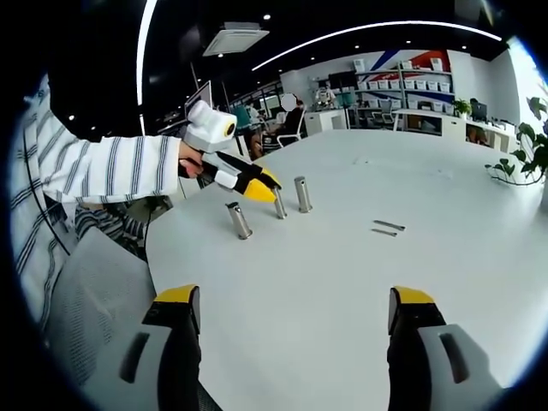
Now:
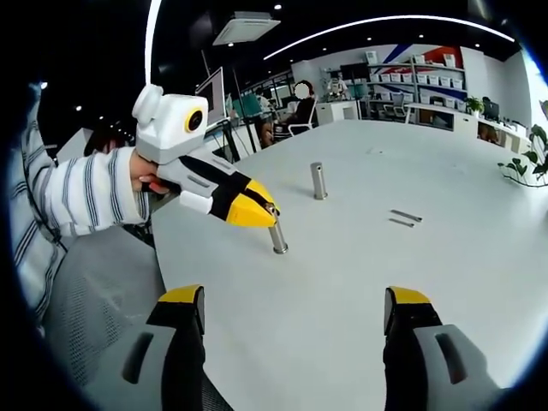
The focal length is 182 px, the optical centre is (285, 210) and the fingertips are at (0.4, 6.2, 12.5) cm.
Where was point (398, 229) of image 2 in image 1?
[381, 239]
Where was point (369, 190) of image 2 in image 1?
[353, 201]
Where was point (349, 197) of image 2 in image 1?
[334, 209]
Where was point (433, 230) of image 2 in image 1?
[417, 238]
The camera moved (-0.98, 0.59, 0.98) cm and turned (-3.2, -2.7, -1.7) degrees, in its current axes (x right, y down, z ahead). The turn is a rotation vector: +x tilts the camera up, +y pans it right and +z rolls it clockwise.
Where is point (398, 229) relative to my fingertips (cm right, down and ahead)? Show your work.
Match in image 1: (381, 239)
Lens distortion: too large to triangulate
Estimated depth ≈ 21.8 cm
Right of the camera ≈ 15.7 cm
Down from the camera ≈ 2.7 cm
Offset = (right, down, depth) - fingertips = (15.7, 2.7, 21.8) - (0.4, 6.2, 12.5) = (15.3, -3.5, 9.3) cm
Between the fingers? no
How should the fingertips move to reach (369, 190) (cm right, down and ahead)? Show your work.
Match in image 1: (353, 201)
Lens distortion: small
Corrected for the turn = (353, 201) rotated by (3.2, 2.7, 1.7) degrees = (364, 193)
Parallax in x = 364 - 369 = -5 px, too small to triangulate
Estimated depth ≈ 31.3 cm
Right of the camera ≈ 15.6 cm
Down from the camera ≈ -3.7 cm
Offset = (right, down, depth) - fingertips = (15.6, -3.7, 31.3) - (0.4, 6.2, 12.5) = (15.2, -9.9, 18.8) cm
Between the fingers? no
